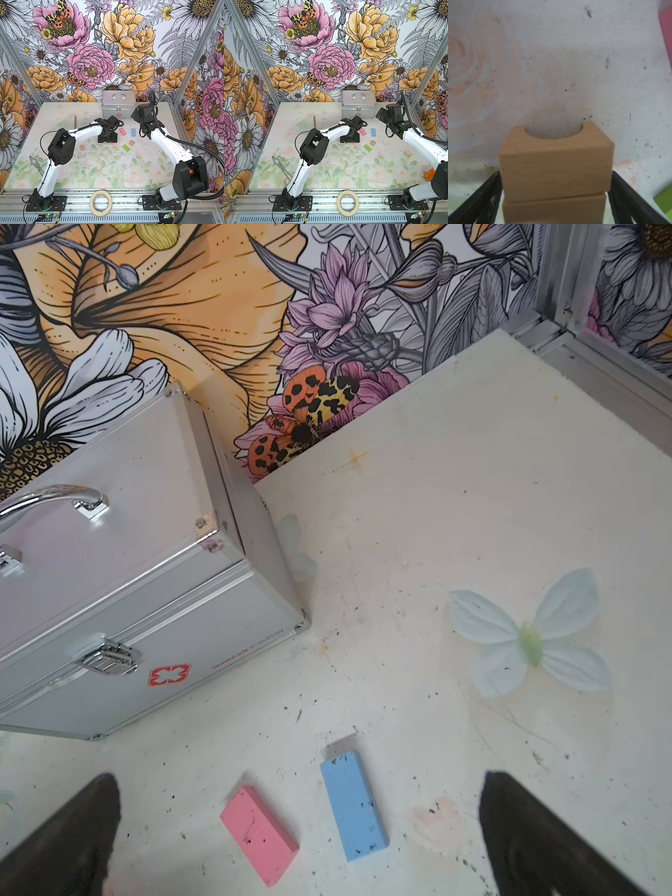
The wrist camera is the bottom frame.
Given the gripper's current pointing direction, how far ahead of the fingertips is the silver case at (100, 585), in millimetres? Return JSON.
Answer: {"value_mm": 148}
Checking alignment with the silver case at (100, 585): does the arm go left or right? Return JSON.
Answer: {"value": "left"}
